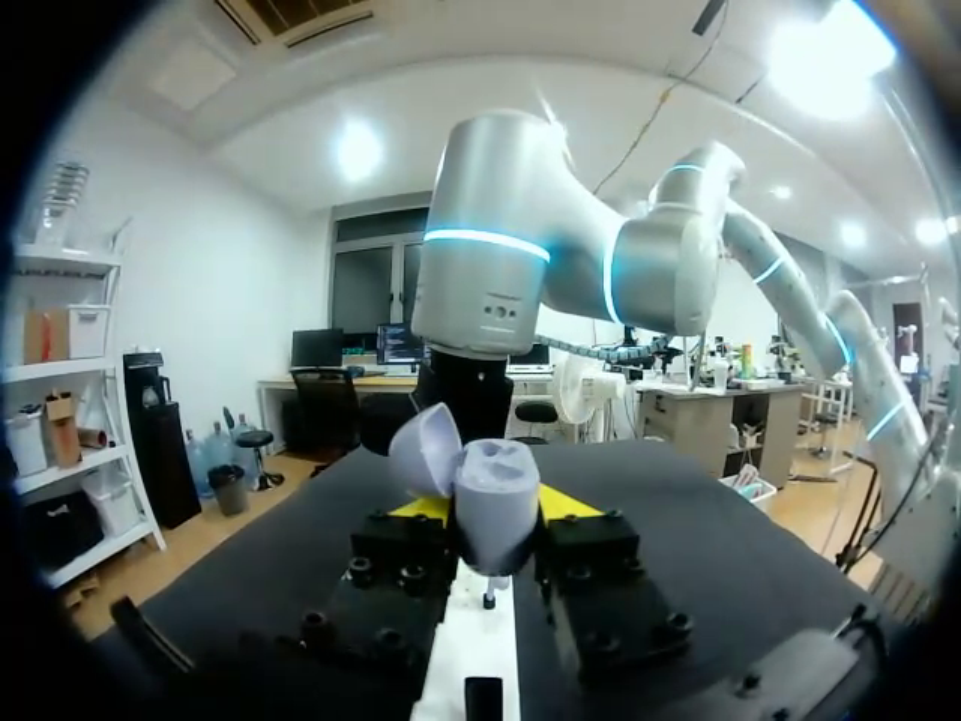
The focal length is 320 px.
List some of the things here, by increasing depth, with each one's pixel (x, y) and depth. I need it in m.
1. white fan: [580, 386], 1.197 m
2. blue water bottle: [244, 457], 1.630 m
3. black round stool: [257, 439], 1.664 m
4. black office chair: [329, 406], 1.719 m
5. black round stool: [530, 412], 2.023 m
6. computer monitor: [397, 344], 2.478 m
7. computer monitor: [323, 347], 2.516 m
8. computer monitor: [539, 353], 2.587 m

